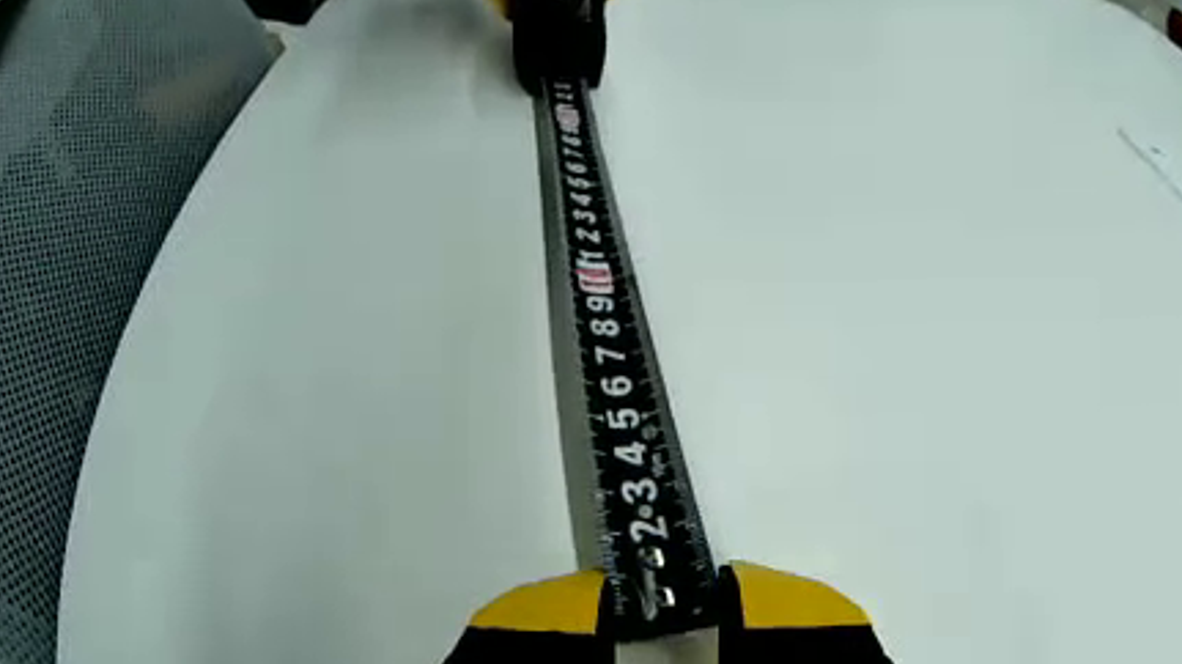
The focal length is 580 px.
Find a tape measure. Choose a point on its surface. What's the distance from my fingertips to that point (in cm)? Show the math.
Where the fingertips would meet: pixel (689, 544), depth ≈ 12.5 cm
Tape measure: pixel (659, 569), depth ≈ 11.1 cm
Forward = object depth − fingertip depth = 11.1 − 12.5 = -1.4 cm
Right of the fingertips ≈ -0.7 cm
Down from the fingertips ≈ -0.1 cm
Distance = √(forward² + right² + down²) = √((-1.4)² + (-0.7)² + (-0.1)²) = 1.6 cm
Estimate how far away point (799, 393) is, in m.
0.17
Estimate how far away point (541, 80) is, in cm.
27.4
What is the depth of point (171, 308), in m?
0.17
